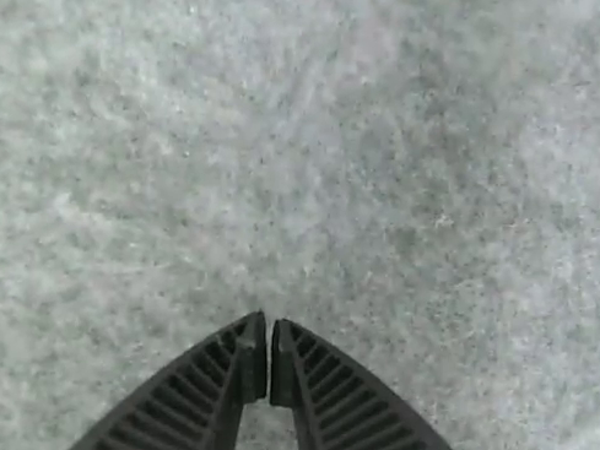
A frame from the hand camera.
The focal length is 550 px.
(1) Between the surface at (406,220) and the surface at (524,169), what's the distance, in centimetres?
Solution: 3.7
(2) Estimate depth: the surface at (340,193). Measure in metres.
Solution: 0.139
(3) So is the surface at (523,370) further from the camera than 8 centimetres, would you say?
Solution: yep
